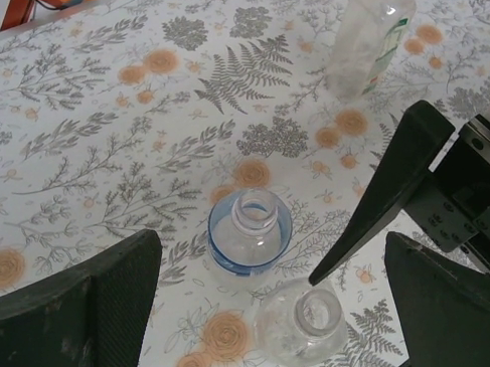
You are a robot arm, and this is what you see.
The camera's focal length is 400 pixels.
If a flash went off at the camera, which object would its light reach last, the green-label bottle located at 367,37 or the blue-label bottle located at 250,235? Answer in JSON. -> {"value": "the green-label bottle"}
A list sorted from nearest to farthest from the camera puts the green-label bottle located at 367,37 before the blue-label bottle located at 250,235. Is that order wrong or correct? Answer in JSON. -> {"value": "wrong"}
In Hebrew reading order, which of the green-label bottle located at 367,37 or the blue-label bottle located at 250,235 would be read last? Answer in JSON. -> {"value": "the blue-label bottle"}
If the blue-label bottle located at 250,235 got shoved toward the green-label bottle located at 367,37, would it move to the right from the camera's view? Answer in JSON. -> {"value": "yes"}
